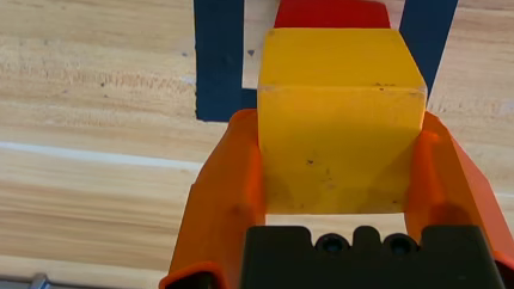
Prompt: Grasp planning: width of the yellow cube?
Response: 4.3 centimetres

Prompt: i need the depth for the yellow cube
Response: 11.9 centimetres

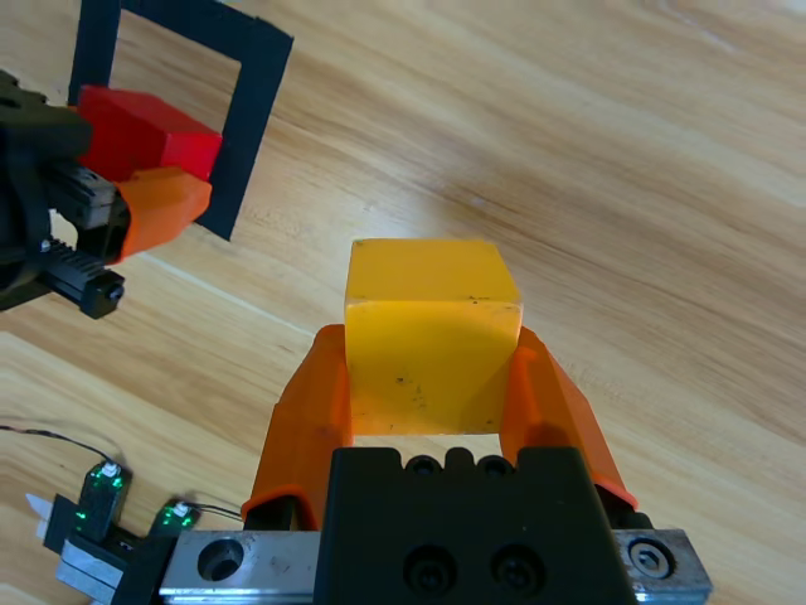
Prompt: i need the depth for the yellow cube
Response: 11.9 centimetres

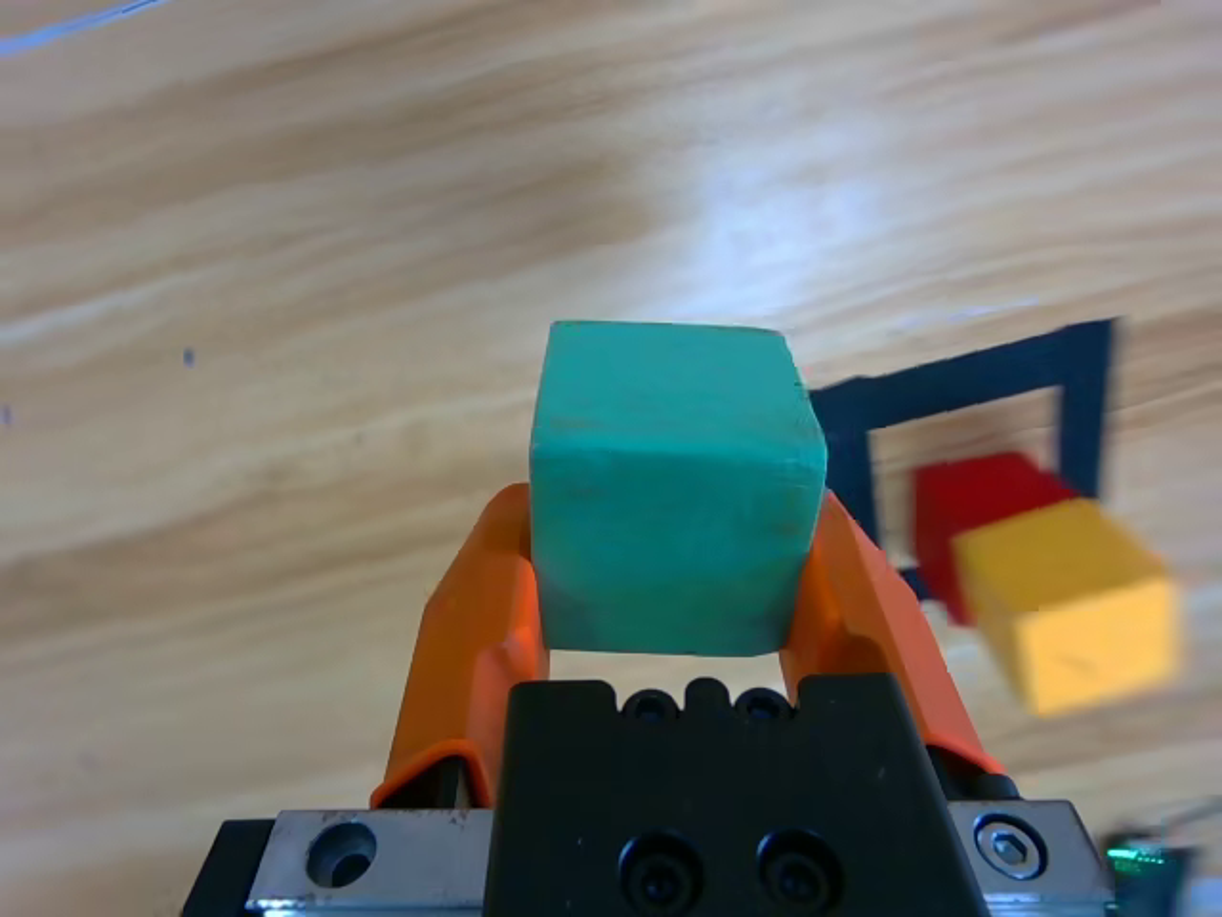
Prompt: i need the depth for the teal-green cube
Response: 10.1 centimetres

